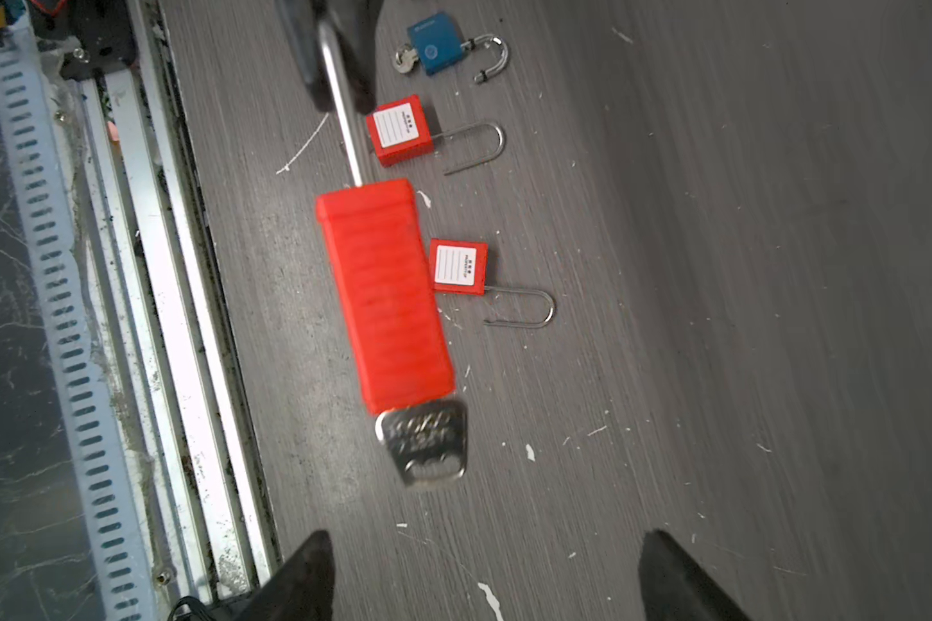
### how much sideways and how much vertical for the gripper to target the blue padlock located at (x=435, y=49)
0.043 m to the left / 0.104 m up

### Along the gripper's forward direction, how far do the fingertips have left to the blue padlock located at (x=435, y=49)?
about 0.343 m

